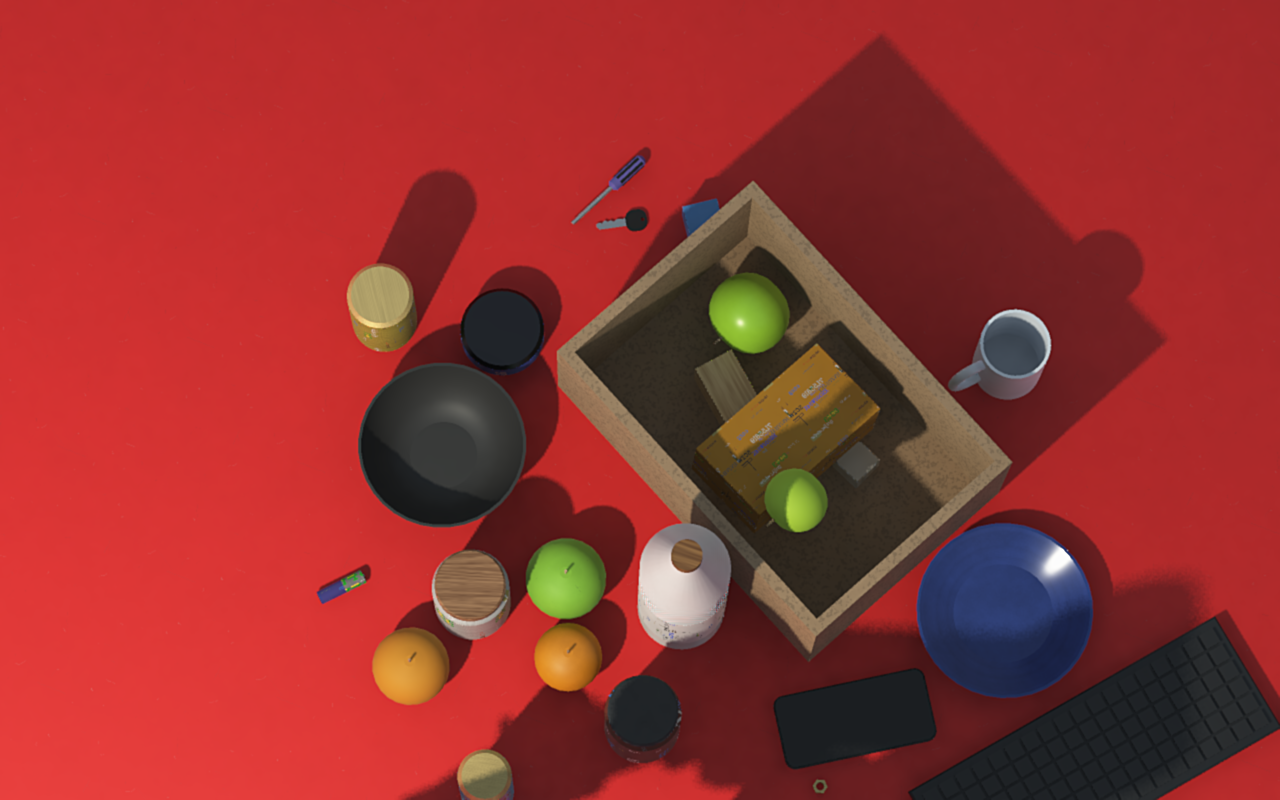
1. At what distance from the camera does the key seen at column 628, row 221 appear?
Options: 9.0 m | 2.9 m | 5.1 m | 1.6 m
5.1 m
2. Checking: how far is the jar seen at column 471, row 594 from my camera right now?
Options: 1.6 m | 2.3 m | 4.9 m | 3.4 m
4.9 m
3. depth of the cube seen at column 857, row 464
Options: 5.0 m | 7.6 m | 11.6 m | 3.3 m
5.0 m
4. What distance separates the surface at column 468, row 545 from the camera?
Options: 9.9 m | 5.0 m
5.0 m
